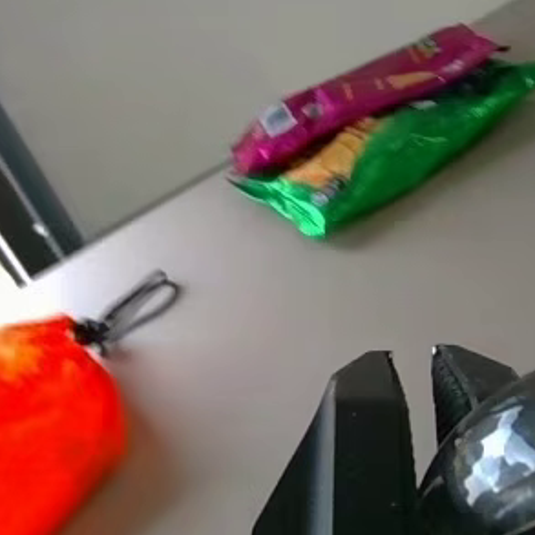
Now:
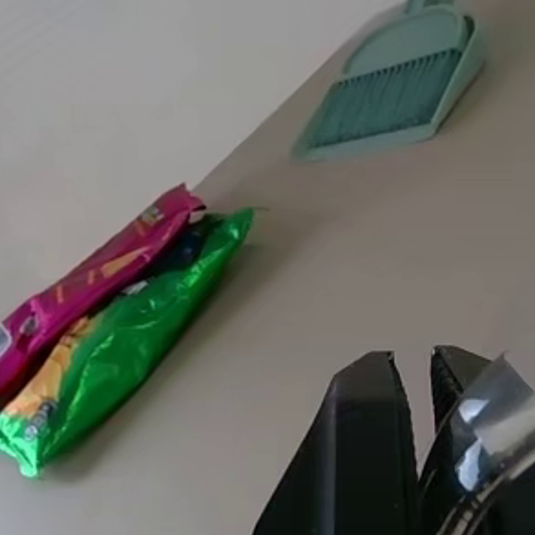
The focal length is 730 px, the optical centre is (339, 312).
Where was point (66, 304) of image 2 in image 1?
[355, 101]
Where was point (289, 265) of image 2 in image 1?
out of view
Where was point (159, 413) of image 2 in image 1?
[437, 215]
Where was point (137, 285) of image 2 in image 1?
[425, 103]
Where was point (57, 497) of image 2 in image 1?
[334, 258]
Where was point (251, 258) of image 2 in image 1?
[526, 111]
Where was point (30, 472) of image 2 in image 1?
[312, 231]
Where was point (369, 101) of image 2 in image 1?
out of view
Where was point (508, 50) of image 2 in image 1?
out of view
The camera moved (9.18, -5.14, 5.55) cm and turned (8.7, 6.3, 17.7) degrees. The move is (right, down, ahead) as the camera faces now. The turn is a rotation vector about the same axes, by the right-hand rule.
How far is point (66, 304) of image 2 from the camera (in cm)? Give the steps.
In image 1: (355, 101)
Lens distortion: small
With the camera's turn undone = (355, 101) rotated by (-8.7, -6.3, -17.7) degrees = (230, 231)
Disparity in x = 230 − 66 = 164 px
Pixels from centre = 230 − 339 = -109 px
Depth = (focal length × move right − pixels from centre × move ahead) / disparity = (730 × 9.18 − (-109) × 5.55) / 164 = (6701.4 − (-604.95)) / 164 = 7306.35 / 164 = 44.6 cm
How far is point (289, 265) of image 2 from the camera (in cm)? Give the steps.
In image 1: out of view, so can't triangulate
Depth by eye ≈ 41.8 cm
